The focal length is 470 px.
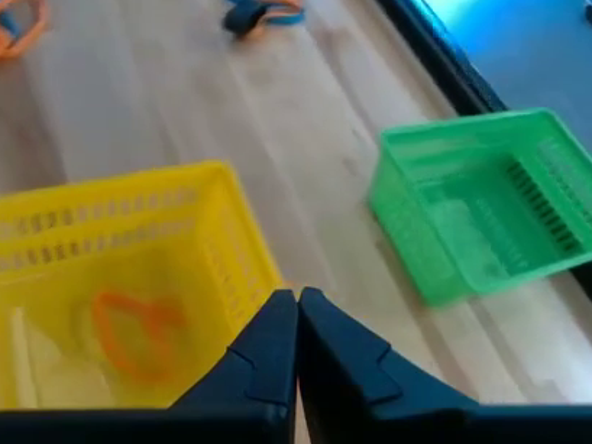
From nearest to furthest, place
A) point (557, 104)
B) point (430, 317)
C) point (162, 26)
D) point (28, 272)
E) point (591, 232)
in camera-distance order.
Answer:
point (28, 272)
point (430, 317)
point (591, 232)
point (162, 26)
point (557, 104)

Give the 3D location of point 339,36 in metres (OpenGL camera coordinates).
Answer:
(0.038, 0.167, -0.430)

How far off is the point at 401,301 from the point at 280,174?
116mm

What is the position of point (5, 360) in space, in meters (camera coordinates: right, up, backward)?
(-0.139, -0.066, -0.211)

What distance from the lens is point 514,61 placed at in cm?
221.0

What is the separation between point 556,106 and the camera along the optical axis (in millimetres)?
2098

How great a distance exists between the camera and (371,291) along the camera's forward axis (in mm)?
296

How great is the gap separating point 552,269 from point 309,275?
0.14 metres

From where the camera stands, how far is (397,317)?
0.29 meters

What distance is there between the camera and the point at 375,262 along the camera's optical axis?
1.011 ft

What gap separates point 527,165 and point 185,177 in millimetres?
261

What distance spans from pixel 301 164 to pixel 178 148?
86 mm

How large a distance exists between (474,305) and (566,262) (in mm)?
61

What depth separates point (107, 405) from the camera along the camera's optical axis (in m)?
0.21

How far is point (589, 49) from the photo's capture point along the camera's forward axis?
2.45 m

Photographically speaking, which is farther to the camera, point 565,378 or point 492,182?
point 492,182

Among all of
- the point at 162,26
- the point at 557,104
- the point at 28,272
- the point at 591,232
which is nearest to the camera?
the point at 28,272

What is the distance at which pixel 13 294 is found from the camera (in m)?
0.23

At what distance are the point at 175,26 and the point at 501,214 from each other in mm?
293

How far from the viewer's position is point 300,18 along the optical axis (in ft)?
1.39

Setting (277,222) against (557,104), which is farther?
(557,104)

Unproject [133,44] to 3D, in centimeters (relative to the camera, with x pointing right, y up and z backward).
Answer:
(-12.5, 13.7, -35.3)

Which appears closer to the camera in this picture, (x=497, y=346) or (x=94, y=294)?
(x=94, y=294)
